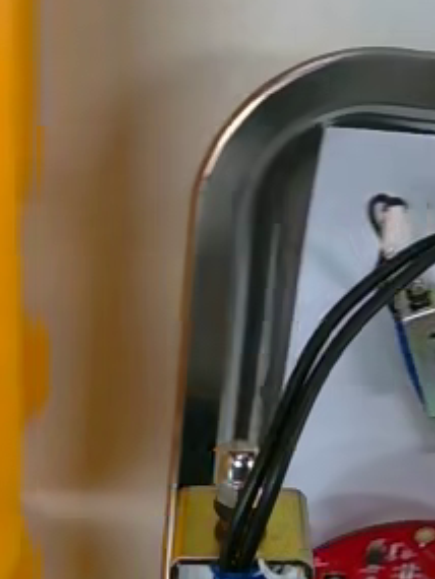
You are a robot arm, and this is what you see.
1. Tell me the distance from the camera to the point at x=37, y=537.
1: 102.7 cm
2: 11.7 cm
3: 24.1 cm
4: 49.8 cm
3: 24.1 cm
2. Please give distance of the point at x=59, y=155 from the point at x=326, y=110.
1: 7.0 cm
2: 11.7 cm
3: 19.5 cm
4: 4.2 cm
1: 7.0 cm
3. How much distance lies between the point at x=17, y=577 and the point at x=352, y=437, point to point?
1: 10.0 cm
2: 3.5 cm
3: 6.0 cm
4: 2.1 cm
1: 10.0 cm
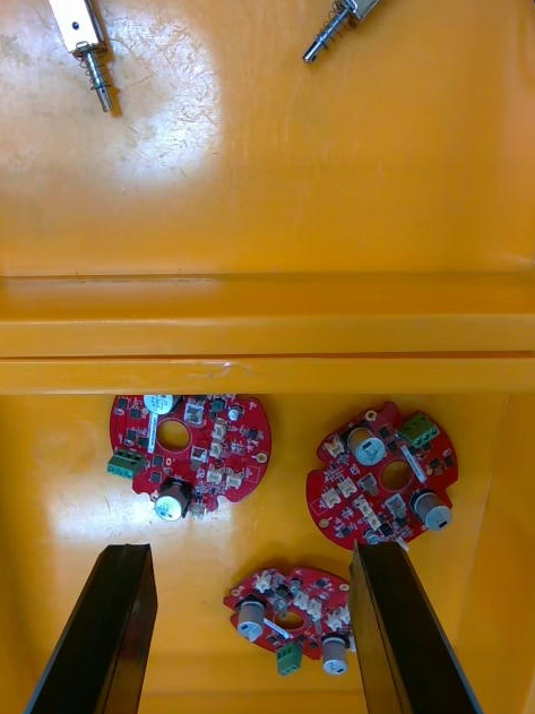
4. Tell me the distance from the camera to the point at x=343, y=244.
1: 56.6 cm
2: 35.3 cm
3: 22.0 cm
3: 22.0 cm
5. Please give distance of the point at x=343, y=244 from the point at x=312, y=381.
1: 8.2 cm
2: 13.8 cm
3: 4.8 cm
1: 8.2 cm
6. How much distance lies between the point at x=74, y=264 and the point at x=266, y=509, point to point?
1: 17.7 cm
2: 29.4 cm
1: 17.7 cm
